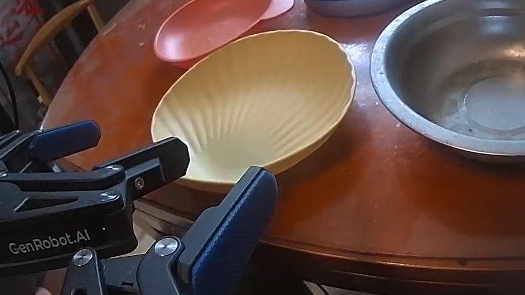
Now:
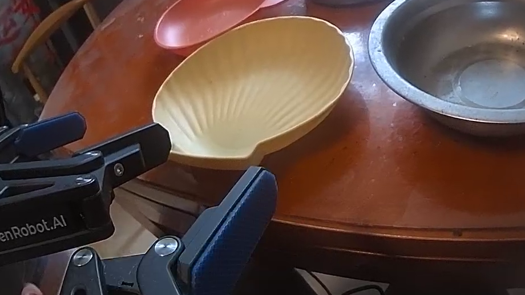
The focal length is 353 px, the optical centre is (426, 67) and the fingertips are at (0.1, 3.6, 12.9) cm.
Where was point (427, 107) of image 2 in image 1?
[431, 137]
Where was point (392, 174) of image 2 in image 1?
[396, 199]
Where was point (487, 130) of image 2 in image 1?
[493, 159]
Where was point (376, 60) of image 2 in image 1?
[378, 83]
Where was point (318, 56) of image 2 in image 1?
[320, 73]
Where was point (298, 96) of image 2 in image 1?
[300, 115]
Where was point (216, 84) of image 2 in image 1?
[216, 99]
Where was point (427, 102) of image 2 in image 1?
[431, 132]
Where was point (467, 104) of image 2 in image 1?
[472, 127]
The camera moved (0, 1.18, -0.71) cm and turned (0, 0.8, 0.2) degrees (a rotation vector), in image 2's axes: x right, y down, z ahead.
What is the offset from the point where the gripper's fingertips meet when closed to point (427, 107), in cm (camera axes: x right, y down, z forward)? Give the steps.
Match in image 1: (431, 137)
Lens distortion: small
With the camera's turn undone = (431, 137) rotated by (0, -0.8, -0.2) degrees = (426, 137)
Parallax in y = 137 - 107 = 30 px
Pixels from centre = 137 - 67 = 70 px
Depth = (focal length * move down - pixels from centre * move ahead) / parallax = (353 * 1.18 - 70 * (-0.71)) / 30 = (416.54 - (-49.7)) / 30 = 466.24 / 30 = 15.5 cm
Right of the camera = (x - centre x) * depth / focal length = (427 - 426) * 15.5 / 353 = 0.0 cm
Down from the camera = (y - centre y) * depth / focal length = (107 - 67) * 15.5 / 353 = 1.8 cm
Offset = (right, down, depth) - fingertips = (0.0, 1.8, 15.5) - (0.1, 3.6, 12.9) = (-0.1, -1.8, 2.6) cm
Between the fingers? no
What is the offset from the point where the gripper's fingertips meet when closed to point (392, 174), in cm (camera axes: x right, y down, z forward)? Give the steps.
Match in image 1: (396, 199)
Lens distortion: too large to triangulate
Estimated depth ≈ 18.0 cm
Right of the camera ≈ -1.8 cm
Down from the camera ≈ 5.7 cm
Offset = (right, down, depth) - fingertips = (-1.8, 5.7, 18.0) - (0.1, 3.6, 12.9) = (-1.9, 2.1, 5.1) cm
Between the fingers? no
